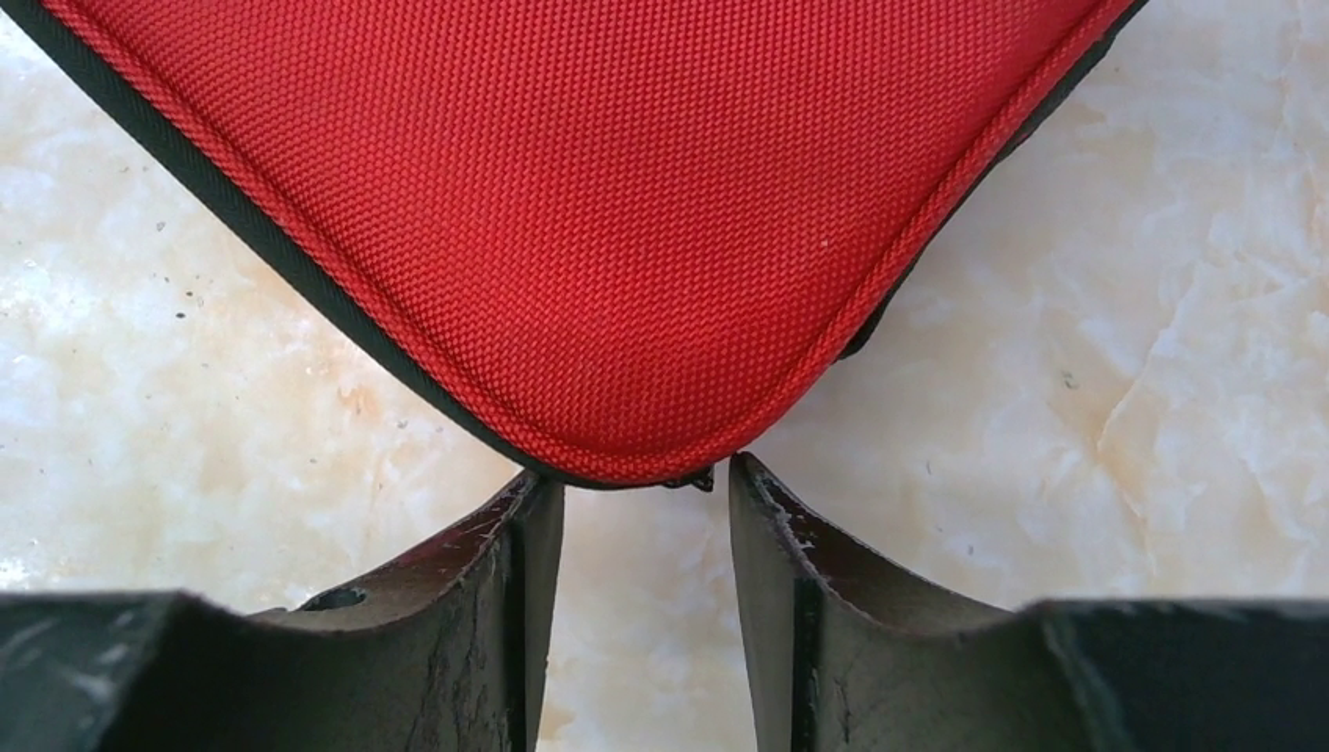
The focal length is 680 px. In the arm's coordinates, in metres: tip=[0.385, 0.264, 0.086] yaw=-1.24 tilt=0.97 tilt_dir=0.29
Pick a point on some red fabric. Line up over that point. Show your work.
Red fabric: at (621, 191)
Going straight down, the gripper lands at: (647, 474)
Gap right in the picture ~ -0.006 m
Gap up in the picture ~ 0.051 m
Picture right, in the arm's axes = (cos(yaw), sin(yaw)) = (cos(-1.24), sin(-1.24)) = (0.325, -0.946)
Picture up, in the arm's axes = (-sin(yaw), cos(yaw)) = (0.946, 0.325)
Move = gap right * picture right + gap up * picture up = -0.006 * (0.325, -0.946) + 0.051 * (0.946, 0.325) = (0.046, 0.022) m
New position = tip + move = (0.385, 0.264) + (0.046, 0.022) = (0.431, 0.286) m
Length of the move = sqrt(0.046**2 + 0.022**2) = 0.051 m
Lined up already (within 0.02 m)? 0.051 >= 0.02, so no
